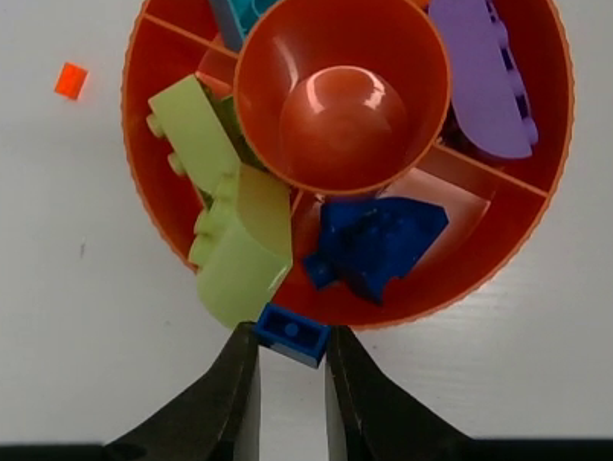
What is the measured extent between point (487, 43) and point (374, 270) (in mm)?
87

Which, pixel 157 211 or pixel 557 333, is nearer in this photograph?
pixel 157 211

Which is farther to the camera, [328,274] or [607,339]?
[607,339]

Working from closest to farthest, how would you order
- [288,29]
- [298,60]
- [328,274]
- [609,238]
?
[288,29] → [298,60] → [328,274] → [609,238]

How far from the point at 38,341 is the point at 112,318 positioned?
4.1cm

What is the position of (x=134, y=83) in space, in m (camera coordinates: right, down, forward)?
(-0.059, -0.050, 0.205)

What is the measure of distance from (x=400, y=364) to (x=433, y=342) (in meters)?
0.02

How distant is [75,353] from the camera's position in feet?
0.98

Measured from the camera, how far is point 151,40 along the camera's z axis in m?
0.21

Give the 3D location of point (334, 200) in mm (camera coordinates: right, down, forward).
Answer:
(11, -12, 239)

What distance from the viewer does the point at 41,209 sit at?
0.986ft

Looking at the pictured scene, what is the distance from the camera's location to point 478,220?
252 mm

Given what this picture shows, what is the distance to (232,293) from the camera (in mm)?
179

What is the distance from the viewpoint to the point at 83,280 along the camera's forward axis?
11.79 inches

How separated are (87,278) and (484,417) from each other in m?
0.21

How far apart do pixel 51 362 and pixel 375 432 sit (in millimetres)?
266

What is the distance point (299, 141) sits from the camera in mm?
259

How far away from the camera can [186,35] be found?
0.648 feet

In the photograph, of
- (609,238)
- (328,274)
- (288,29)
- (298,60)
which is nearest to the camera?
(288,29)

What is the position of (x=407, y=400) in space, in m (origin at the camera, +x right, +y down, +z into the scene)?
(0.016, 0.026, 0.093)

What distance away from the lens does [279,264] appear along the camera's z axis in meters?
0.17

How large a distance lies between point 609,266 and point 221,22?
0.21 meters
